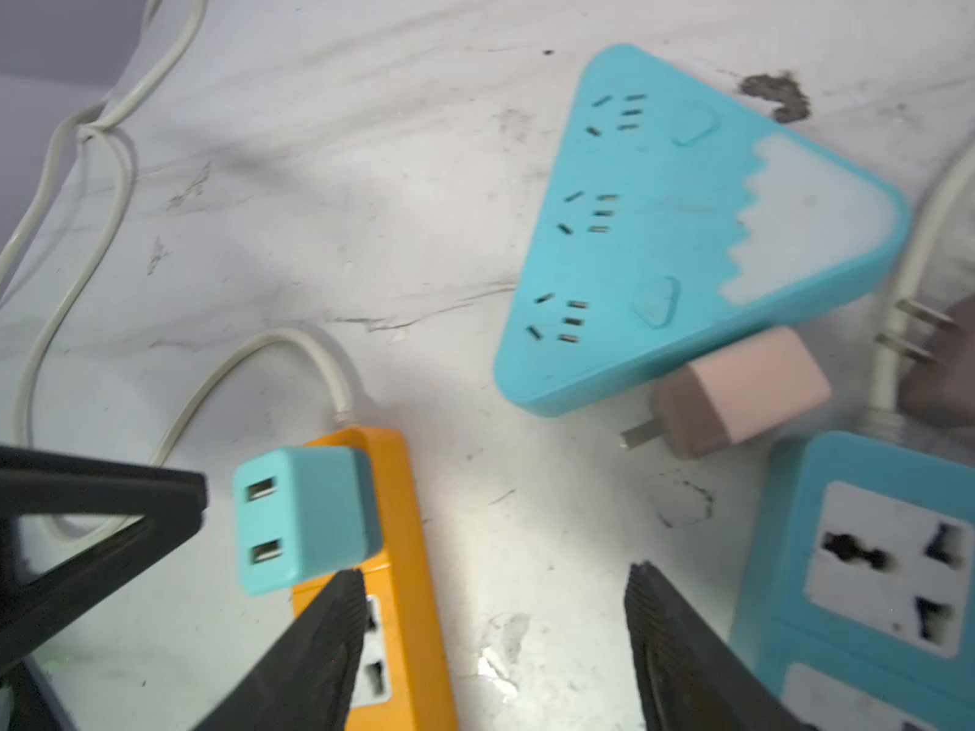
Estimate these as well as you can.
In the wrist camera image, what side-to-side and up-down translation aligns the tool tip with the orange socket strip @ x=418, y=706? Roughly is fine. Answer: Centering the claw on the orange socket strip @ x=418, y=706 means moving it 25 millimetres left and 89 millimetres down.
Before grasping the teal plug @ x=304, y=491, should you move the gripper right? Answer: no
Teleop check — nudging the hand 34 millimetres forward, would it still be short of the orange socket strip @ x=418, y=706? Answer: no
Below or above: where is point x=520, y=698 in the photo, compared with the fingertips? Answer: In the photo, point x=520, y=698 is below the fingertips.
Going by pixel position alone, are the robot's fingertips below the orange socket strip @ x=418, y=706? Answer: No.
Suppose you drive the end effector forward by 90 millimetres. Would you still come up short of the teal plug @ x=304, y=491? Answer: no
